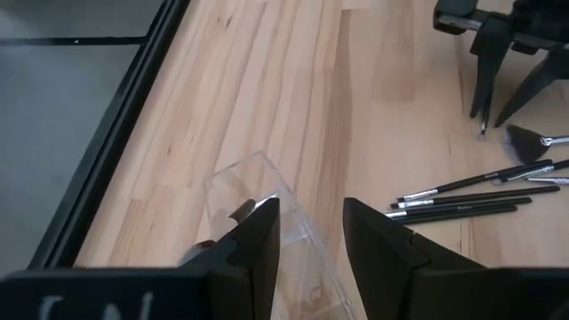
Operator: Were the silver ferrule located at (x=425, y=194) exchanged with an item placed at the very middle of the picture, in which direction, right or left, would the item be carried?
Robot: Right
Operator: The silver ferrule never gets reached by a sideways scan starting at the image centre if the scan goes which way, left or right?
Robot: Left
Operator: Of two statements, 'the long dark handle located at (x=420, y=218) is left of the centre' and 'the long dark handle is right of the centre', which is false, the second or the first?
Robot: The first
